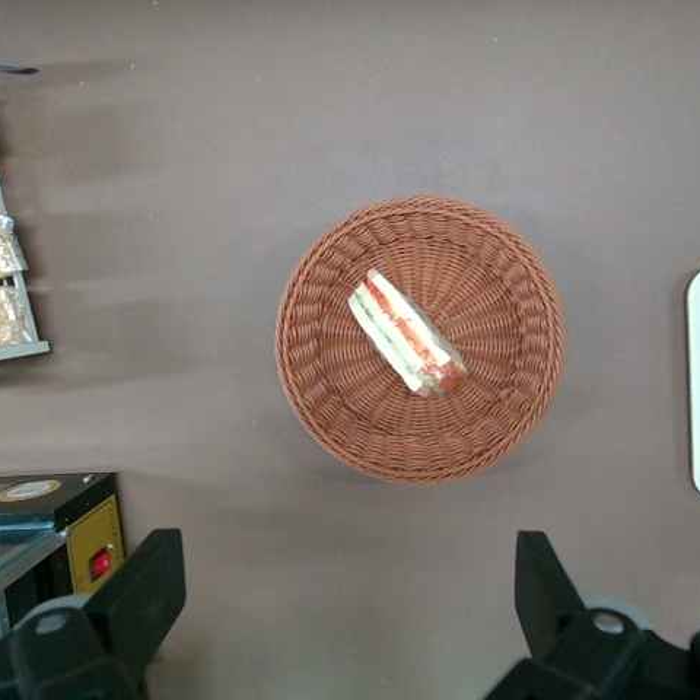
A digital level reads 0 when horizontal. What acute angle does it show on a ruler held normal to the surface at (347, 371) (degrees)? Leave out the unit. 89
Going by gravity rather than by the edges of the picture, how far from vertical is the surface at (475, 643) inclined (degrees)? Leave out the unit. 90
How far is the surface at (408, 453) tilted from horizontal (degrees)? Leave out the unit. 45
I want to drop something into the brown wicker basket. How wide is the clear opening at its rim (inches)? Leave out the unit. 10.8
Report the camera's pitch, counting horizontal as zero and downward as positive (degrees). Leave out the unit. 81
